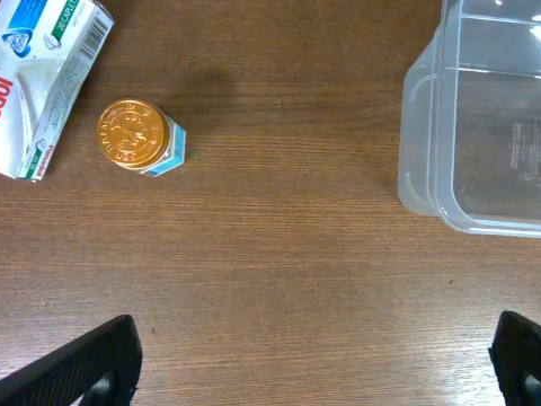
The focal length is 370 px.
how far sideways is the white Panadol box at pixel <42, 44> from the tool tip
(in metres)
Close to 0.172 metres to the left.
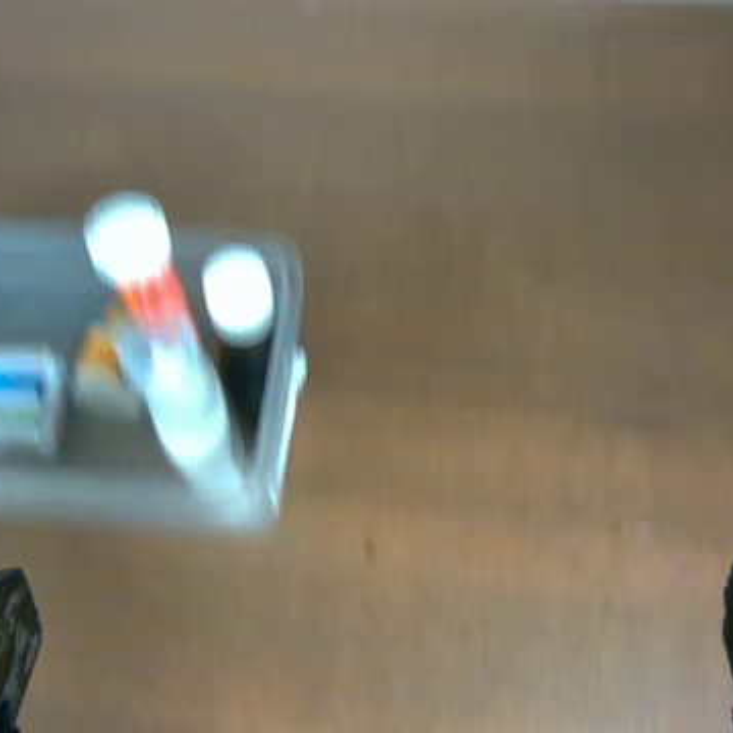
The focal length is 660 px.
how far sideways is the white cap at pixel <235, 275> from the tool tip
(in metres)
Close to 0.055 metres to the left.
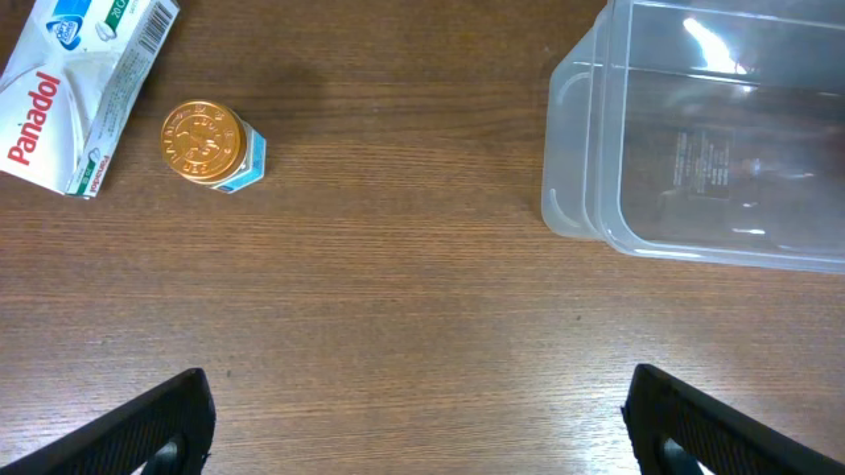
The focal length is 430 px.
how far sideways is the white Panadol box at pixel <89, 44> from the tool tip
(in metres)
Close to 0.173 metres to the left.
